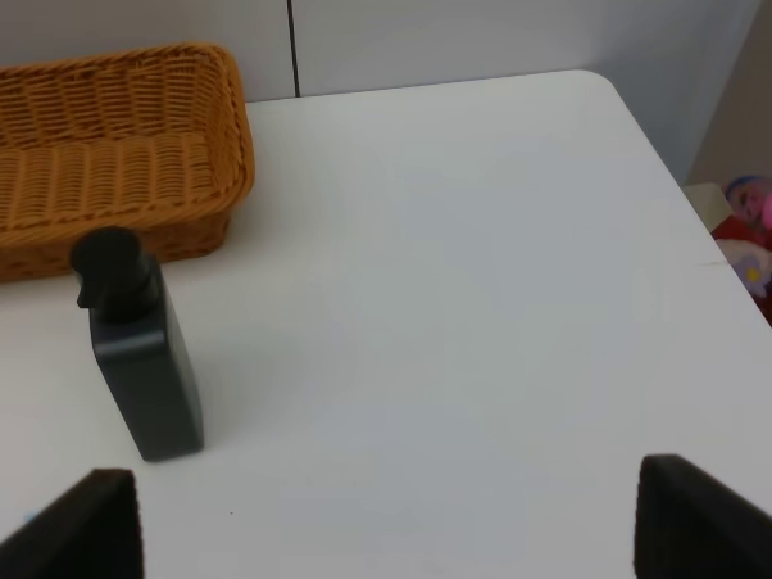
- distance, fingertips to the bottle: 254 mm
